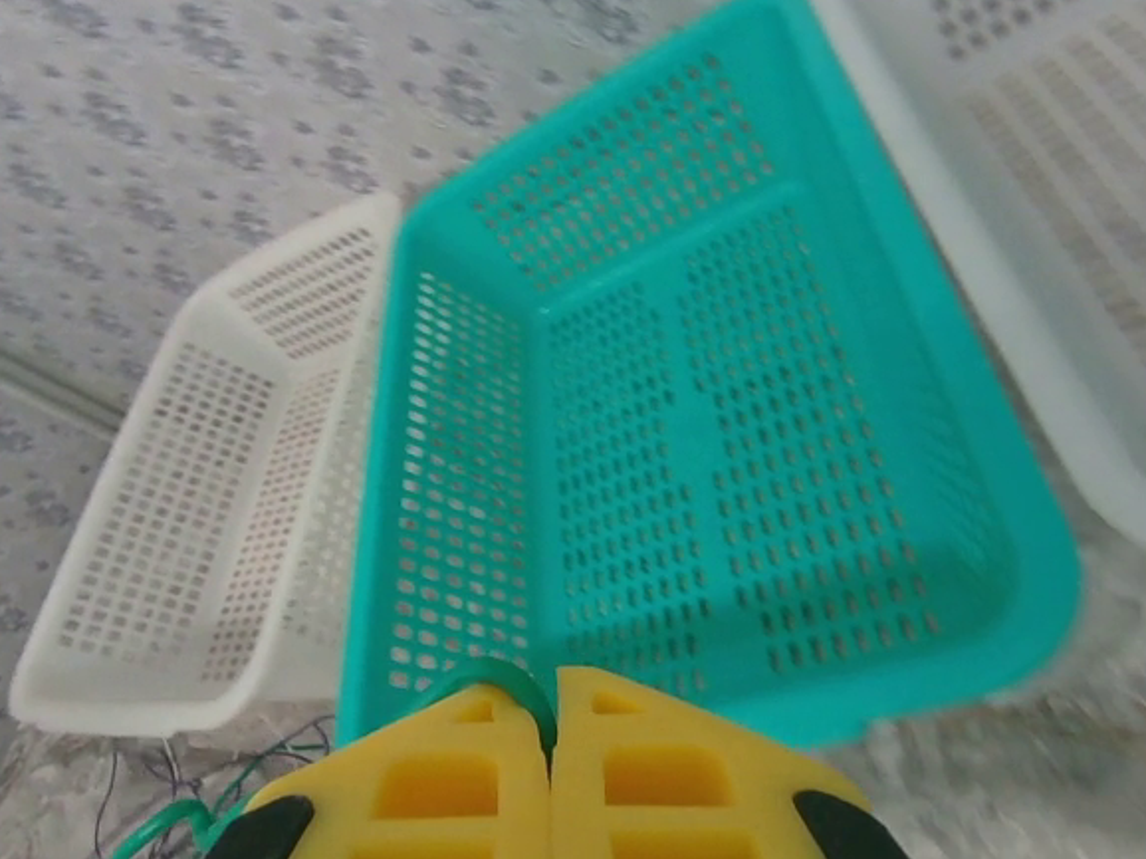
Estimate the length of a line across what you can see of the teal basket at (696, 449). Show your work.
Physical size ≈ 26.0 cm
Edges: (354, 594), (958, 300)
Size in the image = √((958 - 354)² + (594 - 300)²) = 672 px
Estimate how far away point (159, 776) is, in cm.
53.0
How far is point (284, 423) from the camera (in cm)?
65.1
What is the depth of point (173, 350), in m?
0.622
